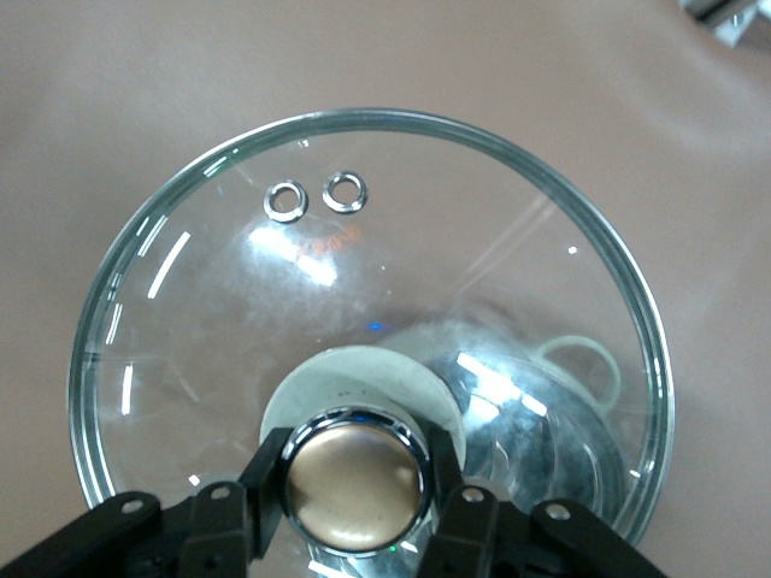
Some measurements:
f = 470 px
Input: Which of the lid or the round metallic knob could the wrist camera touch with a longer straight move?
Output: the lid
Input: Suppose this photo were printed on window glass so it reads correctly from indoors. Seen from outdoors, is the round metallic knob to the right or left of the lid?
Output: right
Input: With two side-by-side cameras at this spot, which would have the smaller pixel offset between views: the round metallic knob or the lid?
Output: the lid
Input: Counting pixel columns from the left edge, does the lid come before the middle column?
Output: no
